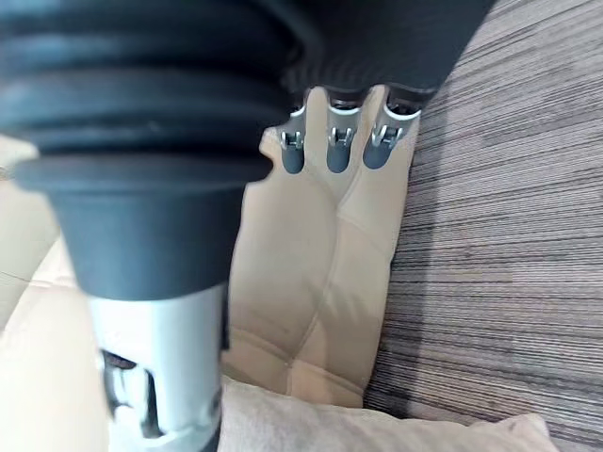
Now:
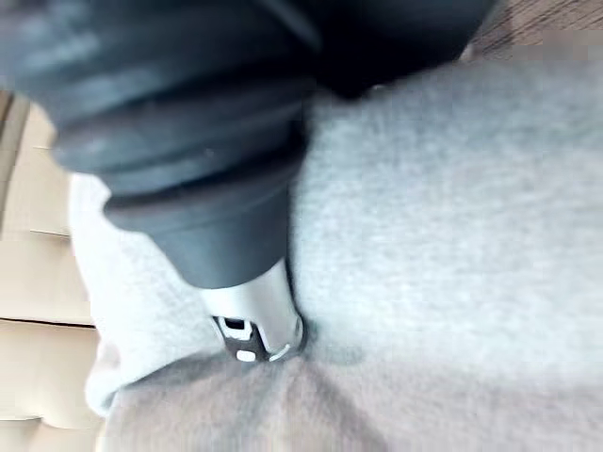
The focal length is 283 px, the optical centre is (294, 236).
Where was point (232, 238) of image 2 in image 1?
moved
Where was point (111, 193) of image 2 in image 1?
moved
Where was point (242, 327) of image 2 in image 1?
moved
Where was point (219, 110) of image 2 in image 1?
on the gripper
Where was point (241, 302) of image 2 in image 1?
moved
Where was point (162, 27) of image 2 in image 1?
on the gripper
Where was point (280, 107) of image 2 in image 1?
on the gripper
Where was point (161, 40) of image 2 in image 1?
on the gripper
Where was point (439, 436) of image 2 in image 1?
out of view
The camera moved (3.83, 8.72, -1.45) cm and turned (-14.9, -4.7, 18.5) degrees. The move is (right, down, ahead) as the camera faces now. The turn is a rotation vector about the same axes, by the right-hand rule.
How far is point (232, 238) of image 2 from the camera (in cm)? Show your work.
Match in image 1: it moved, so can't triangulate
Depth by eye ≈ 8.0 cm
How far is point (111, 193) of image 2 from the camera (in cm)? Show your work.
Match in image 1: it moved, so can't triangulate
Depth by eye ≈ 7.6 cm
